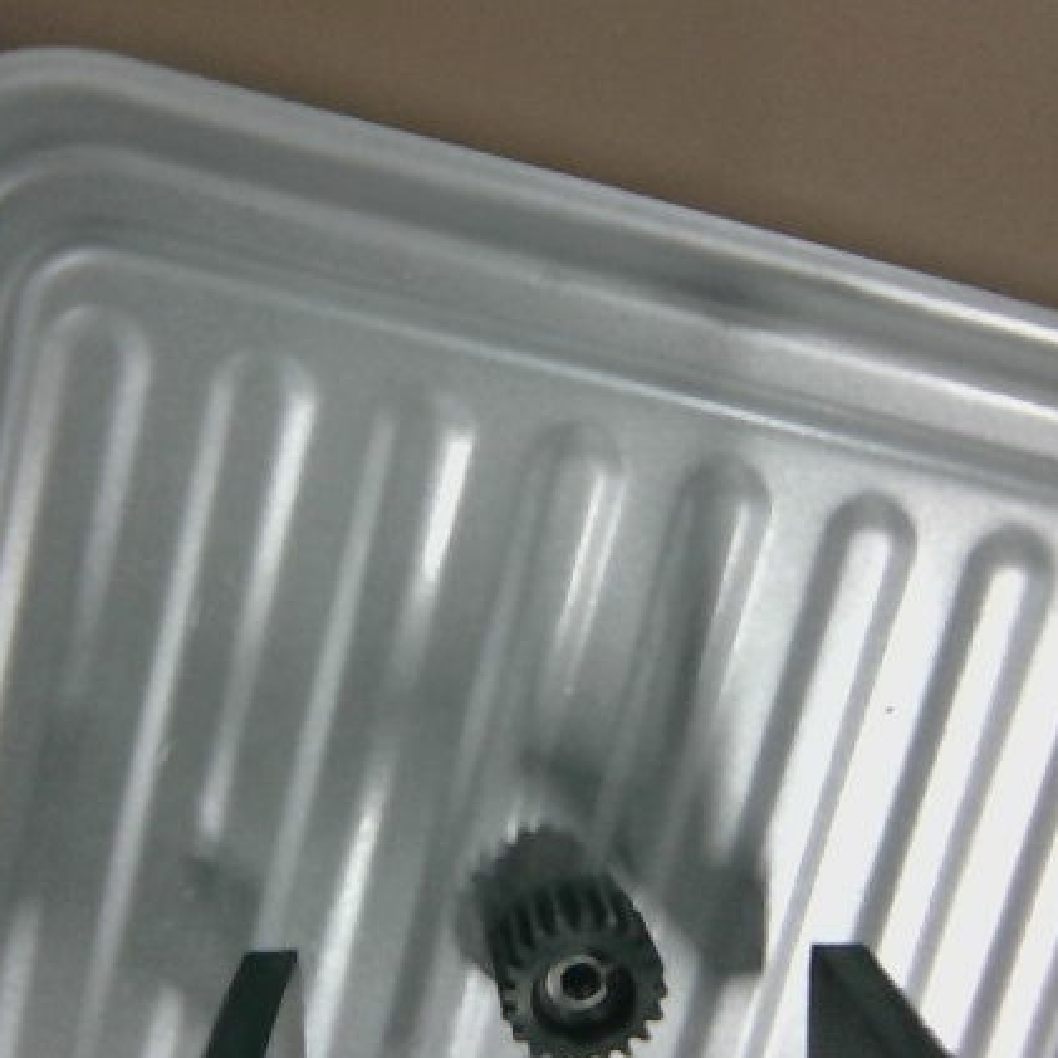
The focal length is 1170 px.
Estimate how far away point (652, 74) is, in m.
0.143
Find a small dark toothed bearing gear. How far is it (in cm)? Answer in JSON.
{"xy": [574, 956], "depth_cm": 14.8}
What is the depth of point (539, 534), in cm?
14.8
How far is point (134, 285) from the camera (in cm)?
13.9
